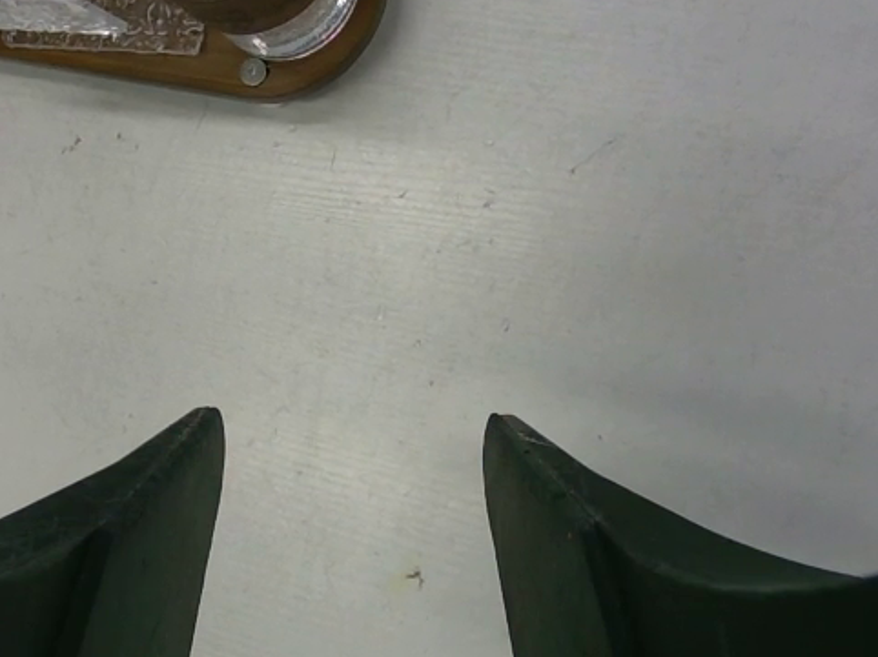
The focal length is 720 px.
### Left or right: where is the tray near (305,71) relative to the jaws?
That's left.

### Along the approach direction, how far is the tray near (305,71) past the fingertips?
Something like 0.188 m.

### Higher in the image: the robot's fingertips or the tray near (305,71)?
The tray near (305,71) is higher in the image.

